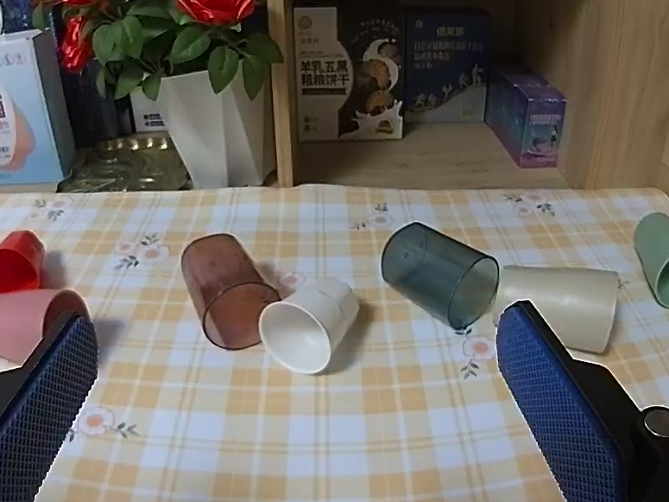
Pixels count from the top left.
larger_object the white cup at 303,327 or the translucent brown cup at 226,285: translucent brown cup
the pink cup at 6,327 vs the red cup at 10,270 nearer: pink cup
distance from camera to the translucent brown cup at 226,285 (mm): 417
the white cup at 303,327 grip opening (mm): 58
